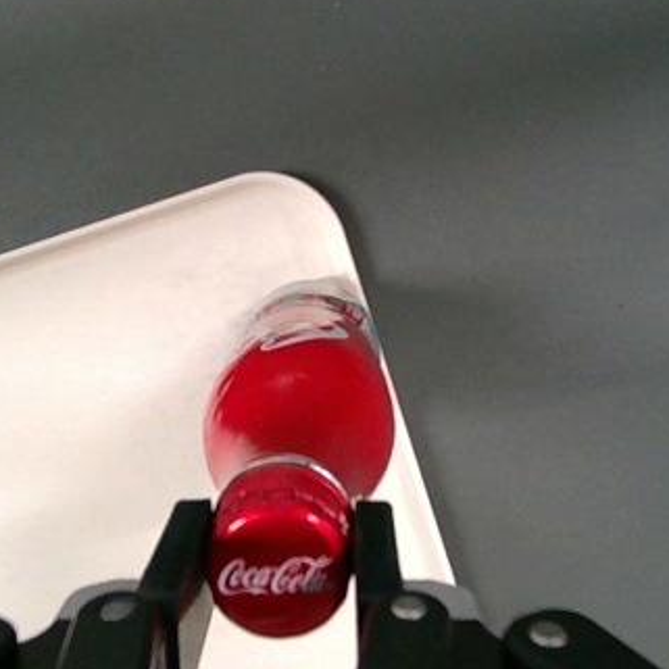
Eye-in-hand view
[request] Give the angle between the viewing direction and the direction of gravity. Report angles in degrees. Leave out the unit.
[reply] 9
